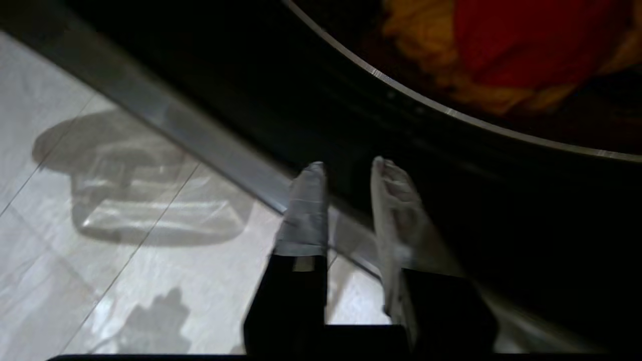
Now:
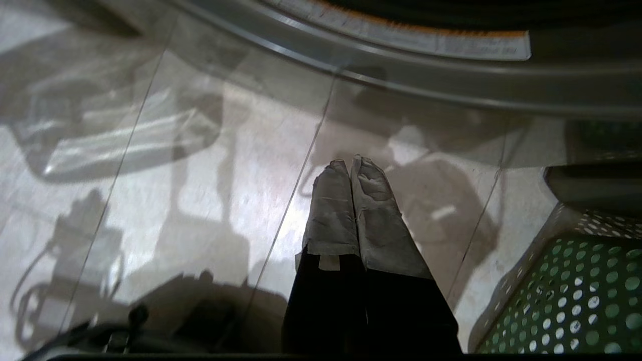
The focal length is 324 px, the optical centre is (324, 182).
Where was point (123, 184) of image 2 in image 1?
[143, 254]
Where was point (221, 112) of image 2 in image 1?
[250, 211]
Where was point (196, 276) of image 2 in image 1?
out of view
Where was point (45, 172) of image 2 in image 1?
[83, 224]
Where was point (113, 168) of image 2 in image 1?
[139, 236]
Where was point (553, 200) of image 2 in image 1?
out of view
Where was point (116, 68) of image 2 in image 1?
[171, 147]
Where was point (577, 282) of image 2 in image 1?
out of view
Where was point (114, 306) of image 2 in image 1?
out of view
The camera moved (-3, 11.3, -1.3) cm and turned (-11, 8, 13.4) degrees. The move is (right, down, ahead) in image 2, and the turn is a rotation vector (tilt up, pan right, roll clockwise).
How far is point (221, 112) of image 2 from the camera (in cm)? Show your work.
In image 1: (250, 211)
Lens distortion: small
Without the rotation = (250, 211) rotated by (11, -8, -13.4) degrees = (203, 171)
Parallax in y = 171 - 112 = 59 px
Pixels from centre = 171 - 182 = -11 px
Depth = (focal length * move down - pixels from centre * move ahead) / parallax = (324 * 11.3 - (-11) * (-1.3)) / 59 = (3661.2 - 14.3) / 59 = 3646.9 / 59 = 61.8 cm
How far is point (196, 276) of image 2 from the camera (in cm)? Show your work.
In image 1: out of view, so can't triangulate
Estimated depth ~ 61.8 cm
